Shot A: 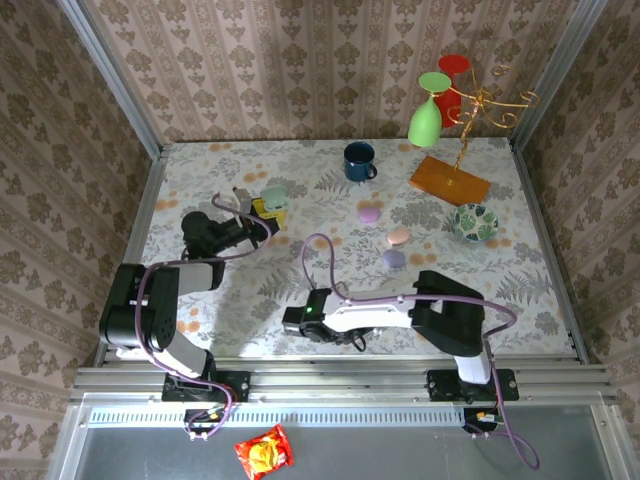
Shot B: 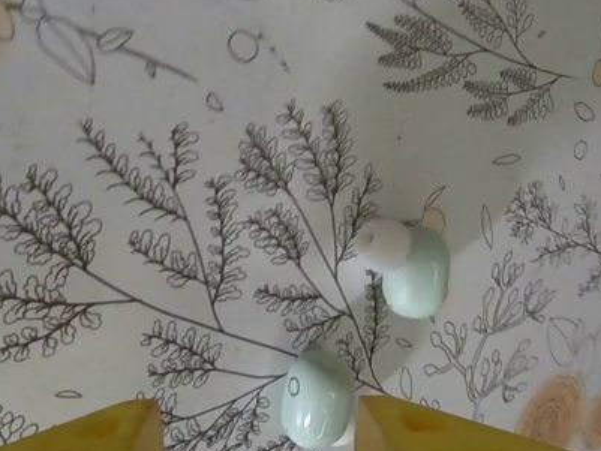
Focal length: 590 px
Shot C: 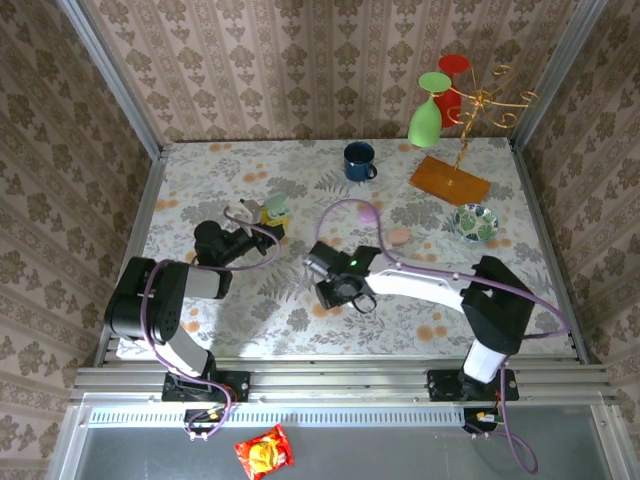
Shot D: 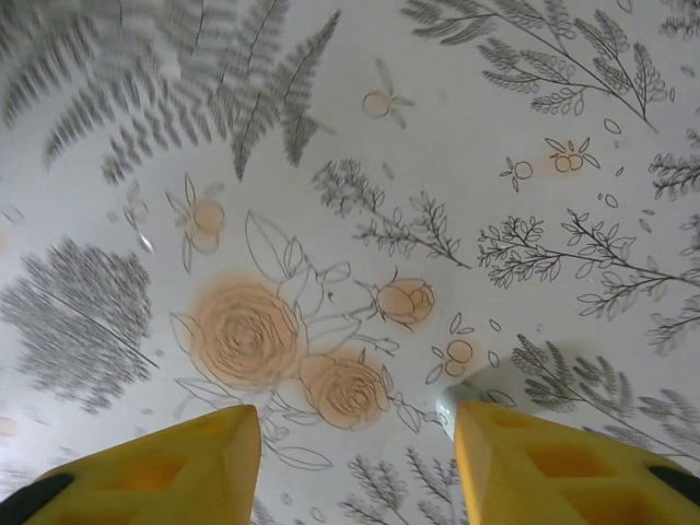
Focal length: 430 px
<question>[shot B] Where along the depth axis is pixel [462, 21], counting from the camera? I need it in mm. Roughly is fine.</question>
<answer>137</answer>
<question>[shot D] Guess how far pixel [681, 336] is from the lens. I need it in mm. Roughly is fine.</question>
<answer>144</answer>
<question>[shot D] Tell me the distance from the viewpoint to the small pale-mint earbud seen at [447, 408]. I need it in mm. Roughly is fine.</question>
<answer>151</answer>
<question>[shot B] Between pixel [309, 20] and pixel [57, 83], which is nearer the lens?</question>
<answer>pixel [57, 83]</answer>
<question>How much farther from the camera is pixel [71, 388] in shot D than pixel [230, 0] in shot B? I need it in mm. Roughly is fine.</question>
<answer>53</answer>
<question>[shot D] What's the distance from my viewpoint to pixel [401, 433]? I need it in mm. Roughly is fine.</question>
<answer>154</answer>
